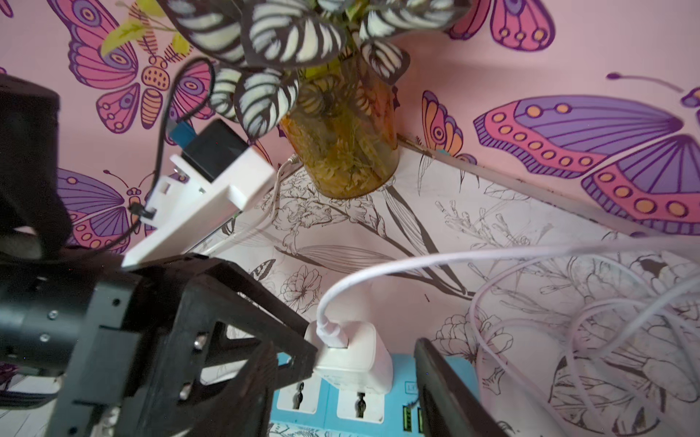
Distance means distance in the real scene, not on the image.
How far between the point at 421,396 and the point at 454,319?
14.8 centimetres

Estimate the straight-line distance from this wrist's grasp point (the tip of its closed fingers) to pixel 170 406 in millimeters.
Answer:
84

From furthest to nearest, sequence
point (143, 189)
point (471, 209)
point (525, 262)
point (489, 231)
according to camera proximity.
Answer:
point (143, 189) > point (471, 209) > point (489, 231) > point (525, 262)

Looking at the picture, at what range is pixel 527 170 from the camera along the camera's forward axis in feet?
0.970

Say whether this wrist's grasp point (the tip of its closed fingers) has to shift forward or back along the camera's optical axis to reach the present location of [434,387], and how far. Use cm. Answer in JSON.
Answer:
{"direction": "back", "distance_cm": 1.9}

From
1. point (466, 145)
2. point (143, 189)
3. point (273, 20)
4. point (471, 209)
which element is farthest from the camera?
point (143, 189)

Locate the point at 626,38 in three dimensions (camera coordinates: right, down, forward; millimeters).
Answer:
(208, -121, 180)

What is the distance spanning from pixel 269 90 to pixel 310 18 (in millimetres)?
67

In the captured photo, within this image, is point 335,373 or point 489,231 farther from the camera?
point 489,231

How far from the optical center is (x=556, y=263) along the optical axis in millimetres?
220

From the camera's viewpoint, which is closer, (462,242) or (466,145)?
(462,242)

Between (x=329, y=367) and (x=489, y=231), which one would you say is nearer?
(x=329, y=367)

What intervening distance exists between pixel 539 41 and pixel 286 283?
13.36 inches

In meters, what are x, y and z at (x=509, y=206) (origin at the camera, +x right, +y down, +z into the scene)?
(0.182, -0.008, 0.270)

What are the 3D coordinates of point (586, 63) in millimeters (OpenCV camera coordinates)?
(202, -117, 204)

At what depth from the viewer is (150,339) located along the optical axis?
0.108 metres

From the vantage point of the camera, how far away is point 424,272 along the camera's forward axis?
9.94 inches

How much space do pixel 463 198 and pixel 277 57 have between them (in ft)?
0.831

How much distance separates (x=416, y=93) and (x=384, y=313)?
29.2cm

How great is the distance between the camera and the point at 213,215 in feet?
0.488

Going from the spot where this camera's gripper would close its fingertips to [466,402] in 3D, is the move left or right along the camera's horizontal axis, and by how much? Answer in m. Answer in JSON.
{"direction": "right", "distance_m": 0.032}

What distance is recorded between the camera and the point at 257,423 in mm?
79

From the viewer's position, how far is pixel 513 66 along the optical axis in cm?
24.6

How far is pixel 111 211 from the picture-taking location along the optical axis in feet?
1.258

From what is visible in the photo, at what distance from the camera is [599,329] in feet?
0.597

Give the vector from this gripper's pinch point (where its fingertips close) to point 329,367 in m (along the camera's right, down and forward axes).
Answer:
(-0.009, 0.031, 0.045)

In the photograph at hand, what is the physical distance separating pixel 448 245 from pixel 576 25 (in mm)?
199
